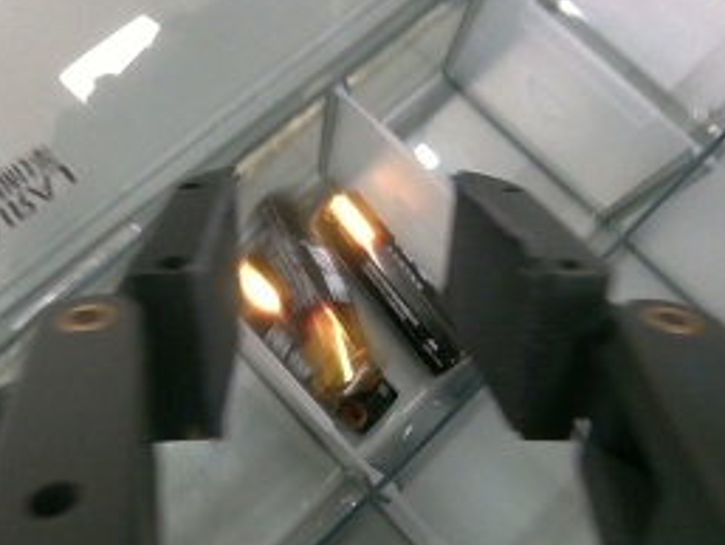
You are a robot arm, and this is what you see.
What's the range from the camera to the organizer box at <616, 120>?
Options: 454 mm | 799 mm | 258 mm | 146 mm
146 mm
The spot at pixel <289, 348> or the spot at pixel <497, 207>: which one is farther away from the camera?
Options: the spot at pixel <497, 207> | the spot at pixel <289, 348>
the spot at pixel <289, 348>
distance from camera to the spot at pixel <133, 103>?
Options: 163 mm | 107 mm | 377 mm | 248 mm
163 mm
